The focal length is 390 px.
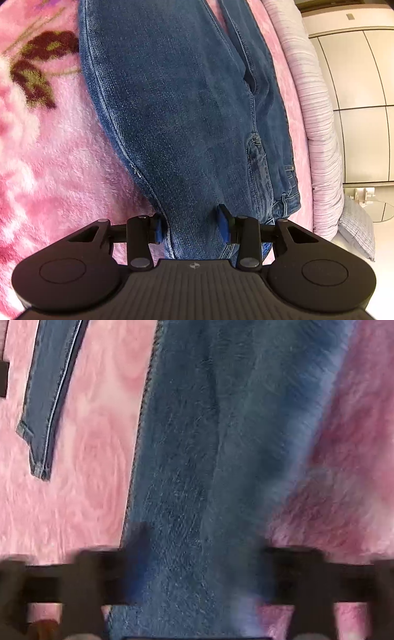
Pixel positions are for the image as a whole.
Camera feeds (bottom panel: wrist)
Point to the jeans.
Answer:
(258, 338)

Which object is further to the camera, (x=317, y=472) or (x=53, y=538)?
(x=53, y=538)

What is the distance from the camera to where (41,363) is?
0.48m

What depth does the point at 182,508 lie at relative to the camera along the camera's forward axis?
0.660 feet

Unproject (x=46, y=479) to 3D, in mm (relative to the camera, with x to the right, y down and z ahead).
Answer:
(-192, 2, 472)

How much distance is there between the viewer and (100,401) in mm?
336

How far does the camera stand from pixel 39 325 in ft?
1.60

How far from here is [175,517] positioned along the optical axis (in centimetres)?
20.5

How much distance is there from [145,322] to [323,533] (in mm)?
206

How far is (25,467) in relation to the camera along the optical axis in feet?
1.84

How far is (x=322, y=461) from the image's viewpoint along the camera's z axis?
14.3cm

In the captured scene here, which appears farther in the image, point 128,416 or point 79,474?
point 79,474

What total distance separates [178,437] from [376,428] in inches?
4.17

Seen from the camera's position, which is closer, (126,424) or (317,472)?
(317,472)

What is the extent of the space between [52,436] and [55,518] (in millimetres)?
100

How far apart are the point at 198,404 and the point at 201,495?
45mm

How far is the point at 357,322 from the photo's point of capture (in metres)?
0.12

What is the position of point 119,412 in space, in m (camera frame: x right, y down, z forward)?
(-0.062, -0.054, 0.305)
